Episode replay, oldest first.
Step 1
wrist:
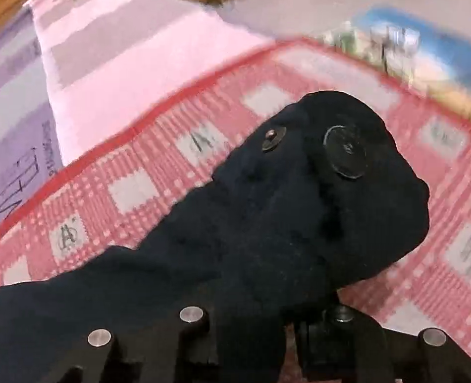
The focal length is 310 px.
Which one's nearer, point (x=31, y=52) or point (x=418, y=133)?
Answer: Point (x=418, y=133)
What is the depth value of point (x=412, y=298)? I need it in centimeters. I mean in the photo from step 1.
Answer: 14.5 cm
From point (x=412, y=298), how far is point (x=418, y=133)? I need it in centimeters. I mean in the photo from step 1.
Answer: 13.6 cm
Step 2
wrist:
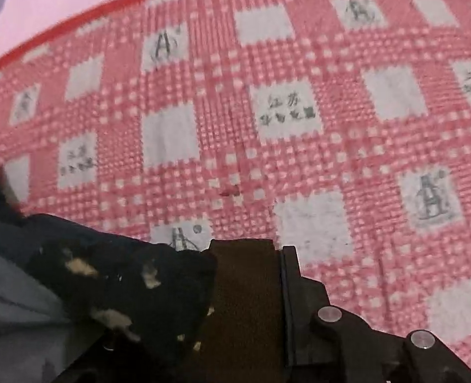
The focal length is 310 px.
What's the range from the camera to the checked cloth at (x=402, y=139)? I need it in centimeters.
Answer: 18.3 cm
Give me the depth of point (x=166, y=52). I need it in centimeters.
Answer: 22.9 cm
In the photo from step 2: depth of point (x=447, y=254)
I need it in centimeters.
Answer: 16.2 cm
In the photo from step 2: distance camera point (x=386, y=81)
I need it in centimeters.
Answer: 19.4 cm
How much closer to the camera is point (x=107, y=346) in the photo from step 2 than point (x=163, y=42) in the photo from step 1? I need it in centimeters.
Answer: 33.0 cm
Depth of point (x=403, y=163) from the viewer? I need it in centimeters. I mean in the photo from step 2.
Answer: 18.0 cm
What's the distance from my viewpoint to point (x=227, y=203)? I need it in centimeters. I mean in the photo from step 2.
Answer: 19.4 cm
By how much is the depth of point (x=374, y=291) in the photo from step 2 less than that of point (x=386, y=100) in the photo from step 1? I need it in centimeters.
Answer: 7.4 cm
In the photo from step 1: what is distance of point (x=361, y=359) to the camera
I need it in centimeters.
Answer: 6.0 cm
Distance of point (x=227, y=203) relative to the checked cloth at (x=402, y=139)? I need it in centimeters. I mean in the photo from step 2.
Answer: 12.7 cm
